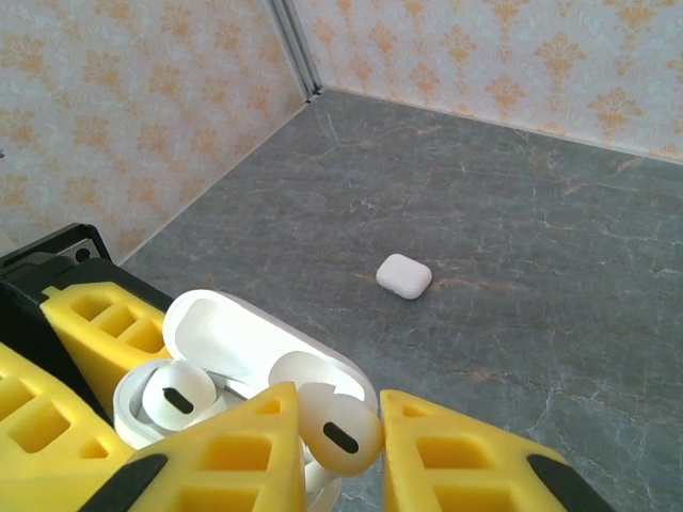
Not the pixel distance, the real one: how far is the spot at <639, 426> from the spot at <115, 188>?
It's about 76.5 centimeters.
how far apart the spot at <133, 170> and the spot at <664, 331>
It comes to 75.9 centimeters.
What distance is there between the spot at <132, 200> and the spot at <631, 395>?
Approximately 75.1 centimeters.
The spot at <132, 200> or the spot at <631, 395>: which one is nearer the camera?
The spot at <631, 395> is closer.
